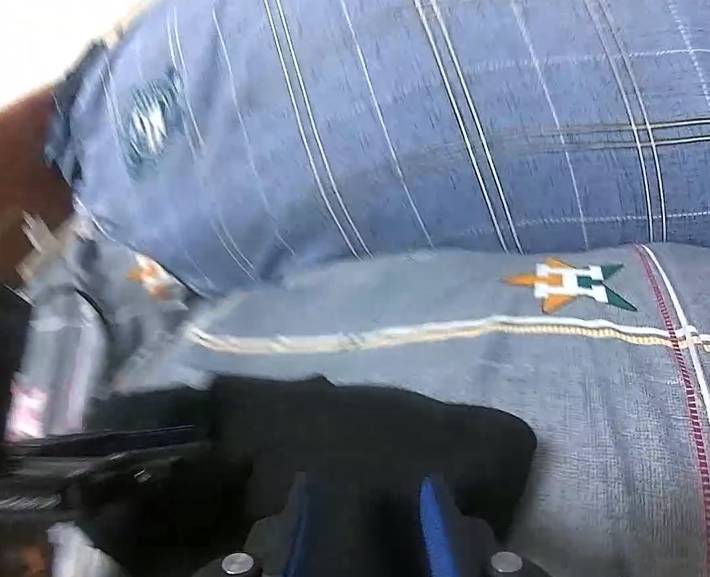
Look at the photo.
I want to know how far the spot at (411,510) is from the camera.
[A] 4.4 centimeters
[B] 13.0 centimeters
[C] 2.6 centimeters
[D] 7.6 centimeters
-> B
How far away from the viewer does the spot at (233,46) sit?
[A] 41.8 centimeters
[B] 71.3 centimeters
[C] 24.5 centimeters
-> A
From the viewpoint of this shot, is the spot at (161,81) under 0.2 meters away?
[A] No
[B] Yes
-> A
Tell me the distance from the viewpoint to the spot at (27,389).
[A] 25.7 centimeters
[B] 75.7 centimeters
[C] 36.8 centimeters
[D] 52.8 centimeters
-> C
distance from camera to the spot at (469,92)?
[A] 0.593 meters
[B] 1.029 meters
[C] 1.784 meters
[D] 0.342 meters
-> D
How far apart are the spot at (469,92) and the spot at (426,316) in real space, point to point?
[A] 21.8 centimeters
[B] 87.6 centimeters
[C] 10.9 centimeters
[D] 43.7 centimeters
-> A
